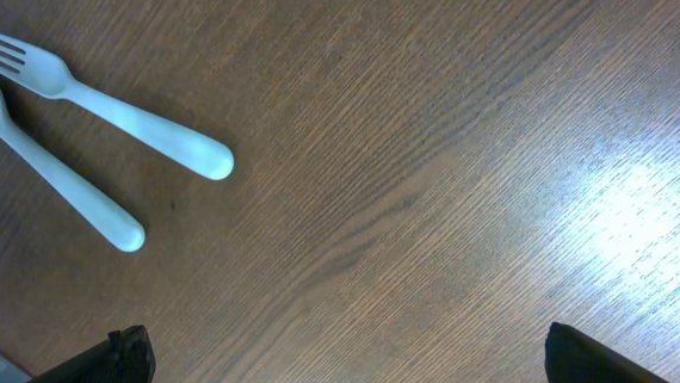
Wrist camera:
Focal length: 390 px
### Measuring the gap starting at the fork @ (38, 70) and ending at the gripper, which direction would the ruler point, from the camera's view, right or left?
right

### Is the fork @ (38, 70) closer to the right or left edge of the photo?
left

